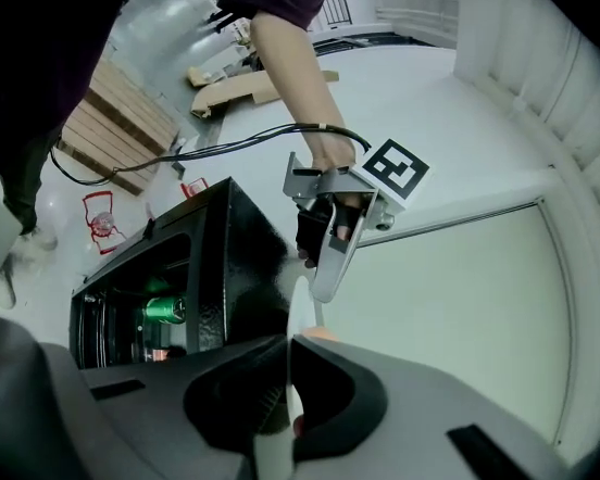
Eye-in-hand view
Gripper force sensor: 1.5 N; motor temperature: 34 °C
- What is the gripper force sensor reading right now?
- The gripper force sensor reads 1.5 N.
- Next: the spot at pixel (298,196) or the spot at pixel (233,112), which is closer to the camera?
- the spot at pixel (298,196)
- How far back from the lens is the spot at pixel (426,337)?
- approx. 52.2cm
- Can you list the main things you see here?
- Gripper jaws, an arm, a hand-held metal device, a black-and-white marker, a black cabinet, a green can, cables
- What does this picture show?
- It shows a gripper's view of a person's arm holding a metal device with a marker, beside an open black cabinet containing a green can.
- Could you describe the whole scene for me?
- A wrist-mounted or hand-held gripper points into a bright room, with a thin white object between its dark jaws. A person's arm reaches in from the top, holding a metal device with a square black-and-white marker and trailing black cables. To the left is an open black box-like cabinet with a green can inside, and brown boards or boxes lie on the floor beyond it.
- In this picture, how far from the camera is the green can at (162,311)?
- approx. 26.1cm
